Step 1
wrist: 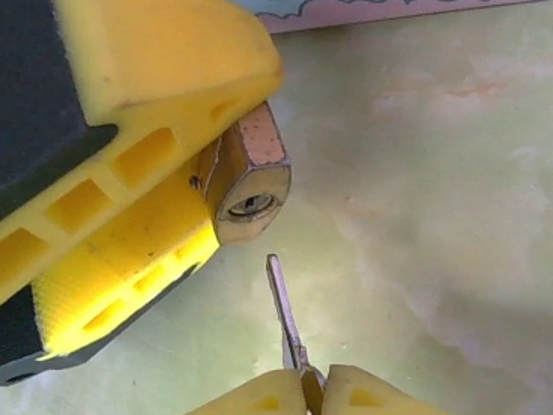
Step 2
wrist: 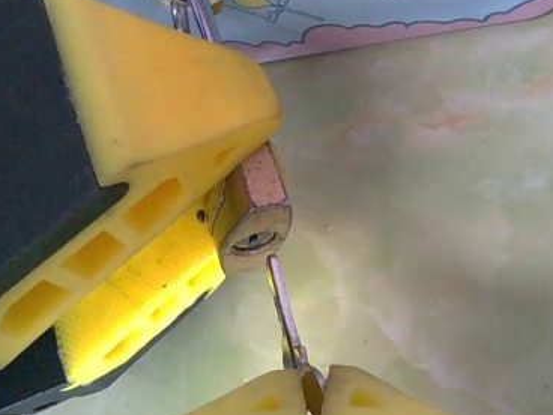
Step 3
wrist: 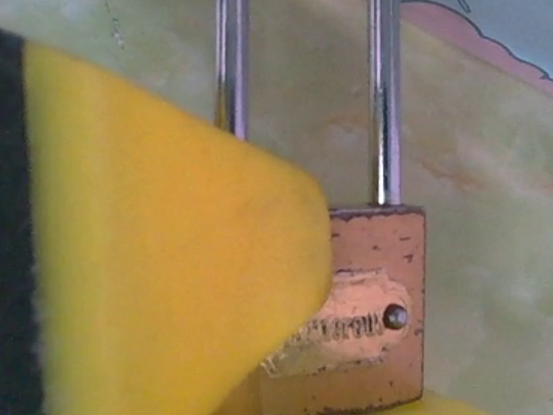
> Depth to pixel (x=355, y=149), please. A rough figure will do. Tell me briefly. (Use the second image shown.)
Approximately 15 centimetres.
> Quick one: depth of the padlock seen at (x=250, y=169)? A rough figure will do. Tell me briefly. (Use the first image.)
Looks like 9 centimetres.
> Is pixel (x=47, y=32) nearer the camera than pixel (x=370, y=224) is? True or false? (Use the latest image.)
false
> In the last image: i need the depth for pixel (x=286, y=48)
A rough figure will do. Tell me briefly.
Close to 12 centimetres.
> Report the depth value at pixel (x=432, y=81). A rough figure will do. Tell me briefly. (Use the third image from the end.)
About 14 centimetres.
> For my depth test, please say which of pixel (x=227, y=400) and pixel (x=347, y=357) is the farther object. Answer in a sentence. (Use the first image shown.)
Pixel (x=347, y=357) is the more distant one.
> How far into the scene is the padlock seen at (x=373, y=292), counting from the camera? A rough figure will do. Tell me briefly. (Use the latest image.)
Somewhere near 7 centimetres.
